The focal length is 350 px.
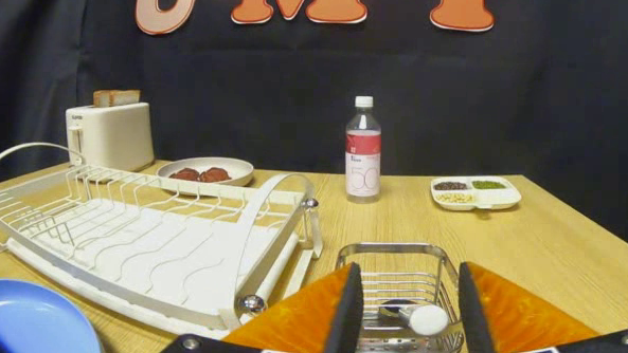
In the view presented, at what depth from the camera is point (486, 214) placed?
0.471 meters

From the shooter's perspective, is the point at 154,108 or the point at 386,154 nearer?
the point at 386,154

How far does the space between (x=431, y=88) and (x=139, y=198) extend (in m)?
0.651

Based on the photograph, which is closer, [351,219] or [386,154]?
[351,219]

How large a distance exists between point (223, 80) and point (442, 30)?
1.787 feet

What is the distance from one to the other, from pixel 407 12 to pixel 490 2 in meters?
0.202

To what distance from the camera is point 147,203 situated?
531mm

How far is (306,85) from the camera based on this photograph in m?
0.776

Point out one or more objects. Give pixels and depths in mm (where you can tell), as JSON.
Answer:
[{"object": "white rack", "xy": [144, 241], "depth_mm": 390}, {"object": "wooden table", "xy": [589, 273], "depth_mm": 276}, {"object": "toaster", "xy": [110, 133], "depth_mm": 602}, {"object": "bottle", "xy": [362, 148], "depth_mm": 536}, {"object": "divided tray", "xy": [476, 192], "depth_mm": 517}, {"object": "plate", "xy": [38, 334]}]

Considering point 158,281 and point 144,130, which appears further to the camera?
point 144,130

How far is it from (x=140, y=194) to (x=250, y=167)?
23.7 cm

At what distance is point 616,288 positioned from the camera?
0.772 feet

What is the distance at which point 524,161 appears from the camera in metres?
0.711

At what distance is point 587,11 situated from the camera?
20.89 inches

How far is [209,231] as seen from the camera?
42.5 cm

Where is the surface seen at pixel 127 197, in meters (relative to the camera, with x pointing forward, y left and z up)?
(0.553, 0.336, -0.054)

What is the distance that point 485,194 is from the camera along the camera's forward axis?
503mm

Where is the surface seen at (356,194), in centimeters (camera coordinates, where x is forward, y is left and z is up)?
(56.2, -6.8, -3.5)
